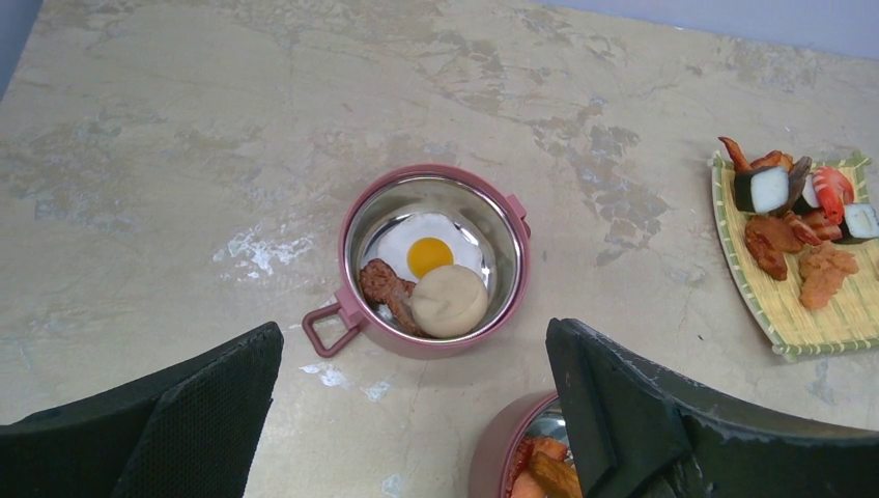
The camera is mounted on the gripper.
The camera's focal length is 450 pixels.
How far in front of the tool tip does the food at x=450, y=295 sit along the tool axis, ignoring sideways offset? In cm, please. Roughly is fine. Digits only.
11
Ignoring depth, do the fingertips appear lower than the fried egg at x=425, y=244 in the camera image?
yes
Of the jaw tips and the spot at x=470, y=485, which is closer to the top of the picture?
the jaw tips
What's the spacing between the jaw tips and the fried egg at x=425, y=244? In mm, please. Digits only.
240
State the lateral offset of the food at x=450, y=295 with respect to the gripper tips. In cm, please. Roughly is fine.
right: 1
